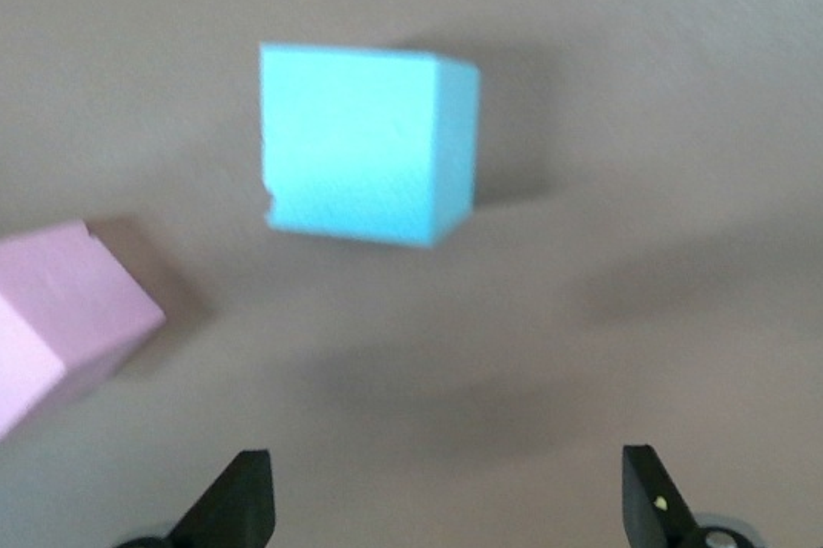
If something is placed just right of the light blue block at 370,129 in the picture, is it on the side of the light blue block at 370,129 that faces the pink block at 71,312?
A) yes
B) no
B
If the gripper needs to reach the pink block at 71,312, does it go right or left from the camera's viewpoint?
A) right
B) left
B
